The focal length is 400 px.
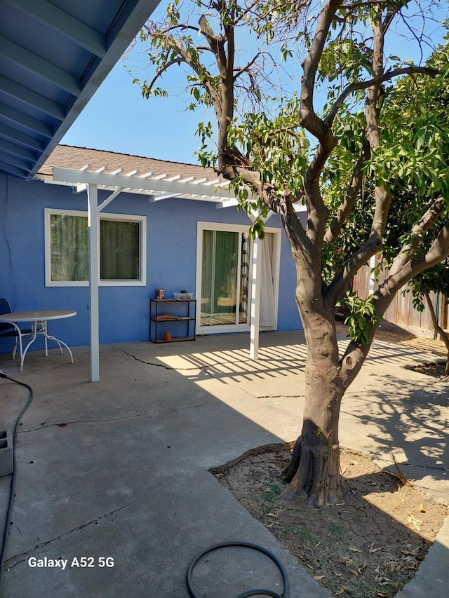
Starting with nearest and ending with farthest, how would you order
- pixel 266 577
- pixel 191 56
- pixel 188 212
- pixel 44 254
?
pixel 266 577 → pixel 191 56 → pixel 44 254 → pixel 188 212

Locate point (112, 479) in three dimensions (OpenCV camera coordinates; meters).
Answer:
(-0.87, 1.41, 3.11)

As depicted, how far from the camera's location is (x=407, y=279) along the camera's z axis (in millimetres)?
2867

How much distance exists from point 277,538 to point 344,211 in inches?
92.5

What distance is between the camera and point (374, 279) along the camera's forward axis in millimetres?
4016

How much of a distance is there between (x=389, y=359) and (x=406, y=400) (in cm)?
249

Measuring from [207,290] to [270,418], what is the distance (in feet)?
16.1

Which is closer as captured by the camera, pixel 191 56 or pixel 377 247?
pixel 377 247

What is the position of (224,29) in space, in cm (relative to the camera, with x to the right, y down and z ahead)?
(0, -232, 344)

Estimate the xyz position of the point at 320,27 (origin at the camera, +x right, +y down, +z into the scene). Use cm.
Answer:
(63, -177, 262)

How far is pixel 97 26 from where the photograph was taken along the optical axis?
2.52m

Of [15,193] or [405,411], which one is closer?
[405,411]

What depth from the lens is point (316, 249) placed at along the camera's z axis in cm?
299

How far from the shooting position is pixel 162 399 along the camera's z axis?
16.1 feet

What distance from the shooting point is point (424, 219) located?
291 cm

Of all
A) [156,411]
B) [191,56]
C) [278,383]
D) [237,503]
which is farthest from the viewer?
[278,383]

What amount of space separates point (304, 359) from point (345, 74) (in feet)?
17.3

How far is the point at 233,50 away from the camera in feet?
11.5

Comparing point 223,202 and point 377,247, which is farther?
point 223,202

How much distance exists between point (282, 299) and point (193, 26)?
6675mm

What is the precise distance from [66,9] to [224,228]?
6.66 metres

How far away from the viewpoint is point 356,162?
317cm

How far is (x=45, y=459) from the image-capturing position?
3.38 meters
